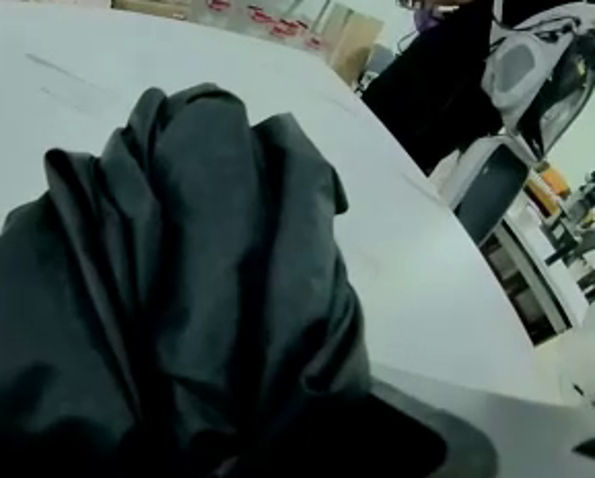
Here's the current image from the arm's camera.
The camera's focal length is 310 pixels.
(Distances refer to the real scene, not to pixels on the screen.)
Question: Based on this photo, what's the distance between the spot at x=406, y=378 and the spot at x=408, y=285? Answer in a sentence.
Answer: The distance from the spot at x=406, y=378 to the spot at x=408, y=285 is 6.5 cm.

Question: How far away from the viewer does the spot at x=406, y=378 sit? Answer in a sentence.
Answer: The distance between the lens and the spot at x=406, y=378 is 16.2 cm.

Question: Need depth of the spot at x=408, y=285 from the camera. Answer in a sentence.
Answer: The picture puts the spot at x=408, y=285 at a depth of 20.8 cm.

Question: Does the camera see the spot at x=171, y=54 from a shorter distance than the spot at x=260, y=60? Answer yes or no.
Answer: Yes.

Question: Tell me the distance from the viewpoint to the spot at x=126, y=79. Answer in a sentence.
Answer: The depth of the spot at x=126, y=79 is 20.2 cm.

